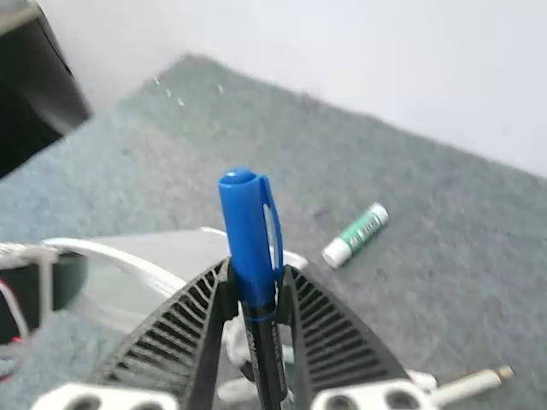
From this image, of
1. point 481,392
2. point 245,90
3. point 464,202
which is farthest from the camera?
point 245,90

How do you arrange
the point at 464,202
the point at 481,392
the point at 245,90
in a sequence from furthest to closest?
the point at 245,90 → the point at 464,202 → the point at 481,392

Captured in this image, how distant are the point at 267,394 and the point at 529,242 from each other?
1.254ft

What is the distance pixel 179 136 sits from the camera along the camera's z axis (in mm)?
616

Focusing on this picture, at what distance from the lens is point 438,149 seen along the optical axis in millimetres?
528

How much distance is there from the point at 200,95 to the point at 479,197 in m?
0.48

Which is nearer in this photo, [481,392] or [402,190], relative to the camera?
[481,392]

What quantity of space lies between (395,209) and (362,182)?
0.196 feet

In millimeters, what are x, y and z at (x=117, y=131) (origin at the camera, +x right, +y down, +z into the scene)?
(-273, -123, 645)

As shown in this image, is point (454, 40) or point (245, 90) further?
point (245, 90)

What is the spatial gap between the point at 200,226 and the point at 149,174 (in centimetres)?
13.7

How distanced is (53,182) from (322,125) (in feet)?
1.38

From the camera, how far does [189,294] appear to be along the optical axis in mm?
110

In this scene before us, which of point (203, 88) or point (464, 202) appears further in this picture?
point (203, 88)

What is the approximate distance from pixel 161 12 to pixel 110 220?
0.45m

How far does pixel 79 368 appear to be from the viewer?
380mm

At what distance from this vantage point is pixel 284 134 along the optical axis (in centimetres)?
58.7

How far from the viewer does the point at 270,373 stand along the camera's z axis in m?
0.14

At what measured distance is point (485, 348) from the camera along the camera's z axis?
35.2cm

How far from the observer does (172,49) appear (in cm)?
80.4

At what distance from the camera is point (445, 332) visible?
36.4 cm

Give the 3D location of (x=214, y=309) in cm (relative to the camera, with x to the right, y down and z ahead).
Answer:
(-1.9, 2.9, 10.7)

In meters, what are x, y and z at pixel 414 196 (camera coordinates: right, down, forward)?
(0.164, -0.011, 0.478)
